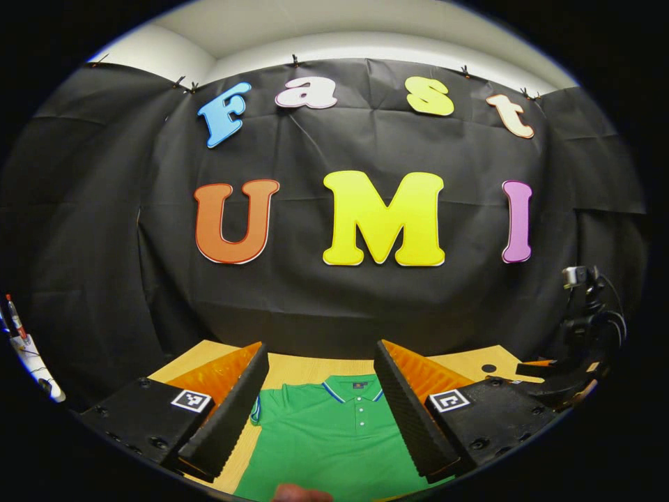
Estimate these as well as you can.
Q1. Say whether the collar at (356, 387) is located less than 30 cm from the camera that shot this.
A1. No.

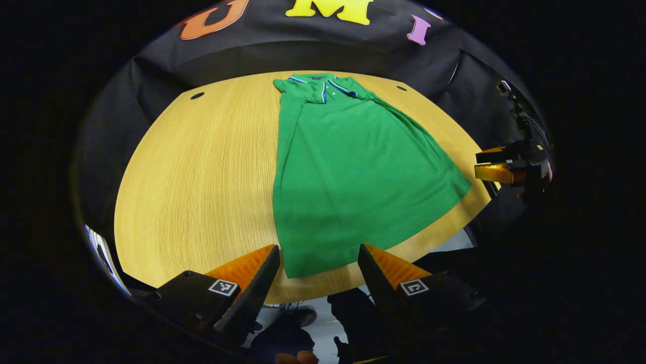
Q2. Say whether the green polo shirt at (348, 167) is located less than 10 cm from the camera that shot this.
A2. No.

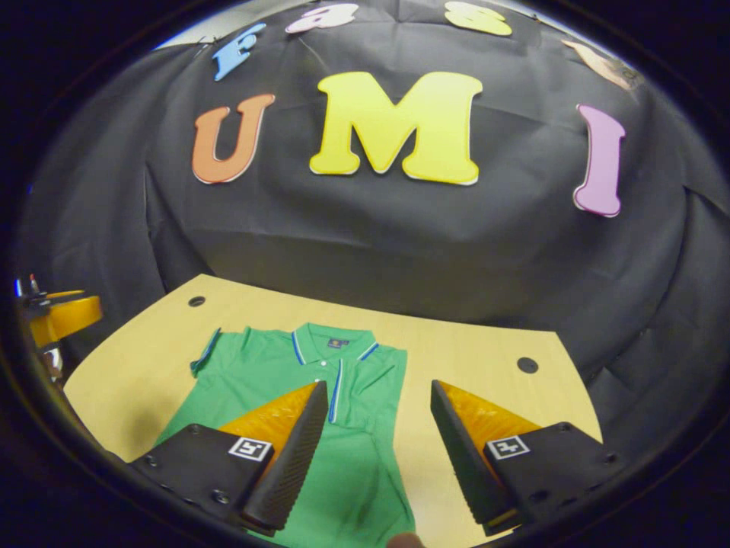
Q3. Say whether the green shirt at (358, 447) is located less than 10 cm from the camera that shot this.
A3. No.

